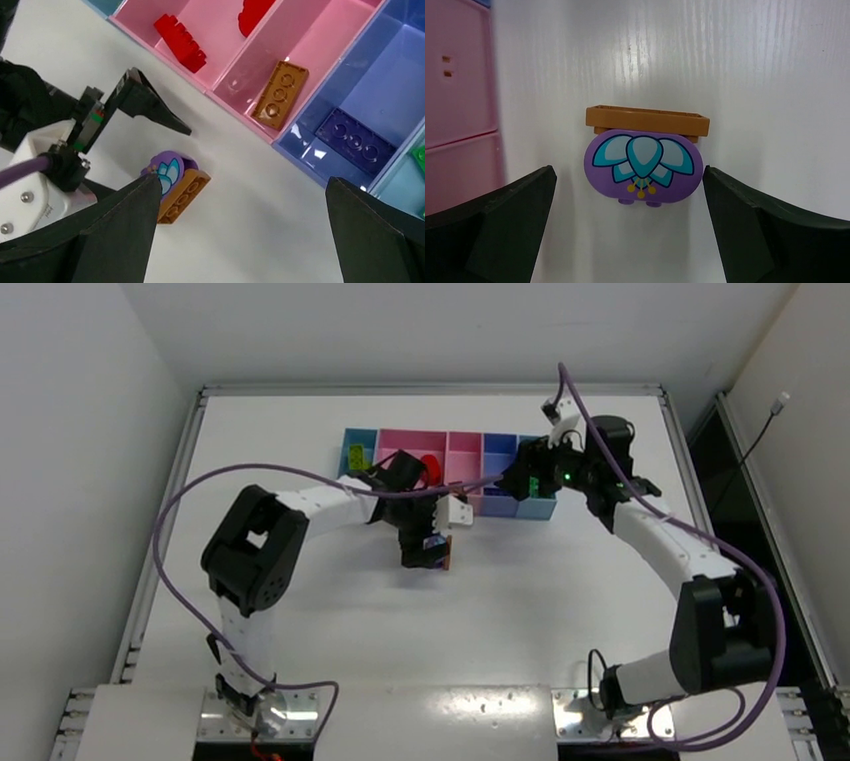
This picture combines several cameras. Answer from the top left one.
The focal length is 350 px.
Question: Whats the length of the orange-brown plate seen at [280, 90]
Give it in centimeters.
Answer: approximately 6.4 centimeters

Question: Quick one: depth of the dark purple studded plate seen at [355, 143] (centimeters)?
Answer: approximately 29.8 centimeters

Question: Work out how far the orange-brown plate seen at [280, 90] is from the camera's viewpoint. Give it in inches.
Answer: approximately 13.1 inches

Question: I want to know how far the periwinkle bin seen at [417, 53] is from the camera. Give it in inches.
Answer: approximately 11.9 inches

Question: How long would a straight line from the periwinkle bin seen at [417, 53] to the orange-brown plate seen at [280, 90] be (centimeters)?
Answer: approximately 12.5 centimeters

